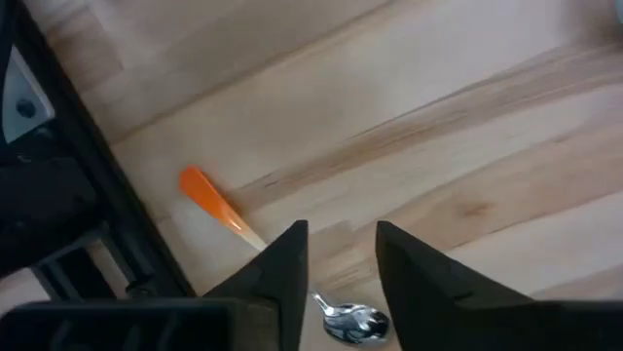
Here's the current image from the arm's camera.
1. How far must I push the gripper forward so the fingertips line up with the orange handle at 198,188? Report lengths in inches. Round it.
3 in ahead.
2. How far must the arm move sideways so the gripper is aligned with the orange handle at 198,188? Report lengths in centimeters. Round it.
About 8 cm left.
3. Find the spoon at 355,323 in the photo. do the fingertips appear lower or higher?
The fingertips are higher in the photo.
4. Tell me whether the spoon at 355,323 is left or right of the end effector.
For the spoon at 355,323, it's right.
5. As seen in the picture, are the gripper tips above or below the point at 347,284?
The gripper tips appear above the point at 347,284 in the picture.
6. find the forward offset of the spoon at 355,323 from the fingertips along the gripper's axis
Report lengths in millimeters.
Roughly 62 mm ahead of the tips.
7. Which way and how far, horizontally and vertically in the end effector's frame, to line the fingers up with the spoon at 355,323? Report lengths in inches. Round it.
Move the gripper 1 in right and 4 in down.
